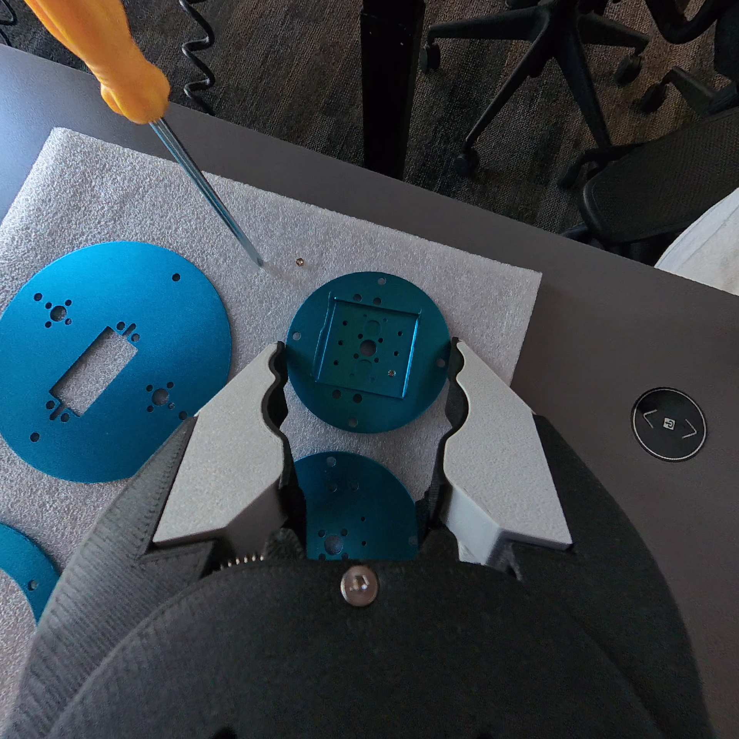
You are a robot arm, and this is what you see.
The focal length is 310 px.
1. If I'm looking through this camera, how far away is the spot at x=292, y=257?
The depth is 16 cm.
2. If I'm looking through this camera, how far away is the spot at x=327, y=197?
The depth is 17 cm.
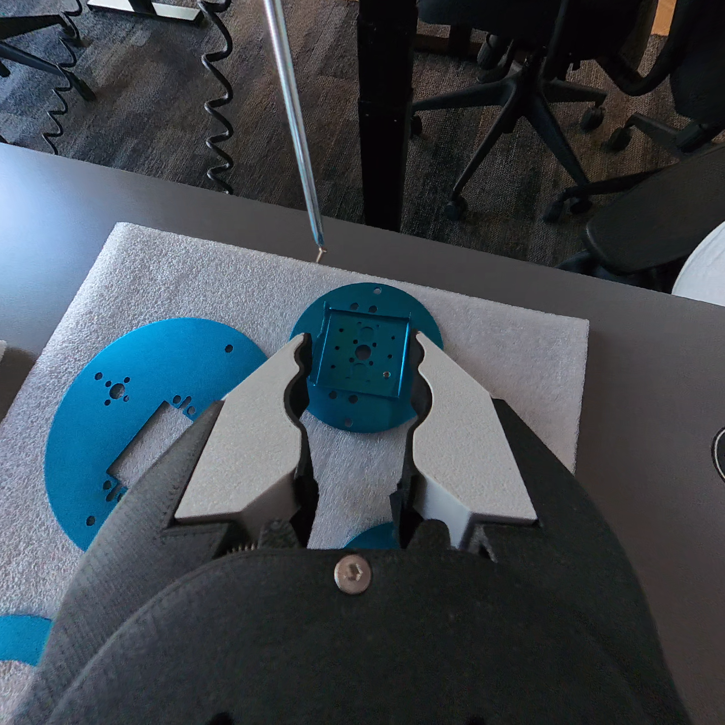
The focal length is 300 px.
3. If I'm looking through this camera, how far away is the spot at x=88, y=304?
The depth is 18 cm.
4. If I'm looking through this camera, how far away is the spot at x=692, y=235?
The depth is 28 cm.
